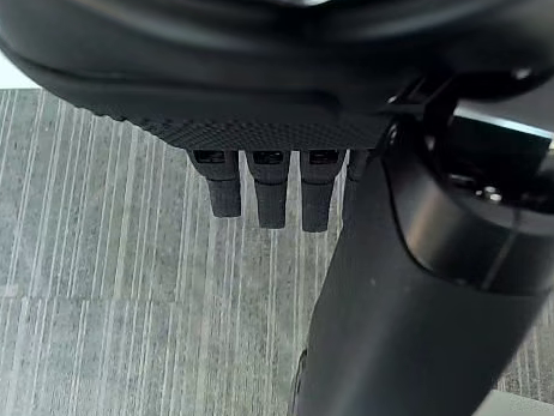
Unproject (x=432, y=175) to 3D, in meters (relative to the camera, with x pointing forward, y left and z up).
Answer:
(0.053, -0.023, 0.005)

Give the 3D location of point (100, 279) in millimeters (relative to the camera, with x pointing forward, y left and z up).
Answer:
(624, 293, -121)

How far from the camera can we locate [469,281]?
5.4cm

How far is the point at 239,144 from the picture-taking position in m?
0.097

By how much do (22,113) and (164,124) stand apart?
0.784 m

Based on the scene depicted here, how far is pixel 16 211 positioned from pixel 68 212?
0.321 ft

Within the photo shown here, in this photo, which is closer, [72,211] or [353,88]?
[353,88]

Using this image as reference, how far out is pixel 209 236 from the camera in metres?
0.610

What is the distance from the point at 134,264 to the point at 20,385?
0.855 feet

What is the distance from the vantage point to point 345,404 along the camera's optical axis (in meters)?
0.078

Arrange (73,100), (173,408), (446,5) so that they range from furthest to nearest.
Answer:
(173,408) → (73,100) → (446,5)

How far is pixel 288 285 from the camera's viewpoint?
0.573 metres

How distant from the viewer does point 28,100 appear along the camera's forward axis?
2.332 ft

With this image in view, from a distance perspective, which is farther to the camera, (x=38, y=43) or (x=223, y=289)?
(x=223, y=289)

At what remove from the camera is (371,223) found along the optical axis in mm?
64

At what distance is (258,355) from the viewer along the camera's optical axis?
1.830ft

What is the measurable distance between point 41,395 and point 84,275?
196 mm

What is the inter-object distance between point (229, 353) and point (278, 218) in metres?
0.443

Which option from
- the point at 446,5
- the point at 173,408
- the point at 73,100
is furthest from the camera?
the point at 173,408

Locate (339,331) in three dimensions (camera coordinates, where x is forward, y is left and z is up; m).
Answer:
(0.075, -0.013, -0.026)

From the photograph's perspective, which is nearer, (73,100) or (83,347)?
(73,100)

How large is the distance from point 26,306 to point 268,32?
0.738 metres

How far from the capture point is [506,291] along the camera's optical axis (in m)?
0.054
